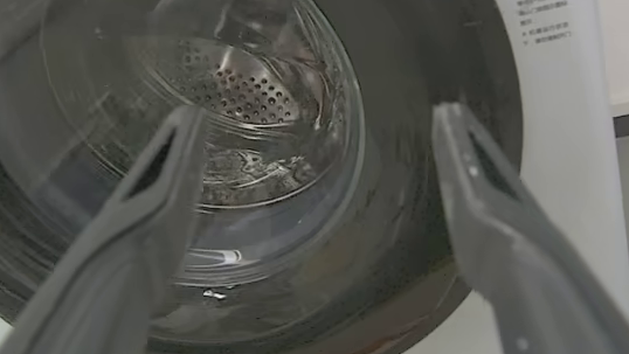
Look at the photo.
**Who's farther from the camera here, pixel (98, 84) or pixel (421, 116)?**
Pixel (98, 84).

**So which is further, pixel (603, 90) or pixel (12, 35)?**
Pixel (12, 35).

**distance from pixel (364, 112) to pixel (98, 84)?**
23 cm.

**Pixel (603, 90) from pixel (421, 116), distance?**
12 cm.

**Find the distance between pixel (336, 112) and the camera.**
43 cm.

**camera to pixel (216, 40) distance pls**
43 cm.

**Camera-to-pixel (364, 112) range?**
39 cm.

